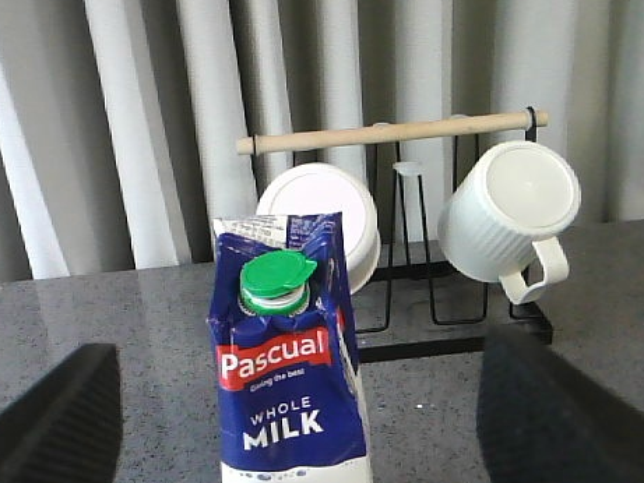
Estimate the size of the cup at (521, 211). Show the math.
Physical span ≈ 11.3 cm
Opposite edges: (482, 281), (555, 154)
Span in pixels = √((555 - 482)² + (281 - 154)²) = 146 px
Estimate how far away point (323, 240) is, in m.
0.31
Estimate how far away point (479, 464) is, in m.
0.44
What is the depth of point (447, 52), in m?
0.65
